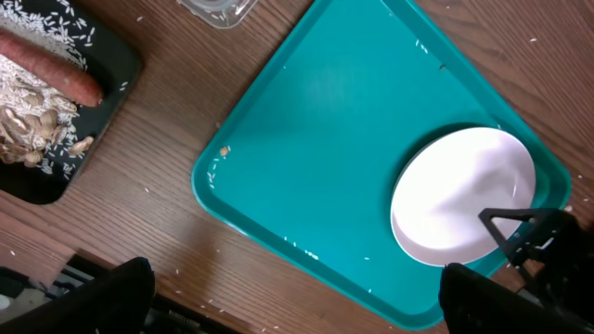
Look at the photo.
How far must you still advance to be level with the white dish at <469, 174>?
26.4 cm
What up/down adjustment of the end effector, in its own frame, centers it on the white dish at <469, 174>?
10.1 cm down
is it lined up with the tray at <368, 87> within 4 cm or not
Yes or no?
no
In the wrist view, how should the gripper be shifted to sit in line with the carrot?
20.7 cm left / 3.3 cm up
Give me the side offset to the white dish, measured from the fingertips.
21.4 cm right
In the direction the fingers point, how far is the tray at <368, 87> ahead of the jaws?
26.0 cm
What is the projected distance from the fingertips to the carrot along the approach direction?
19.7 cm
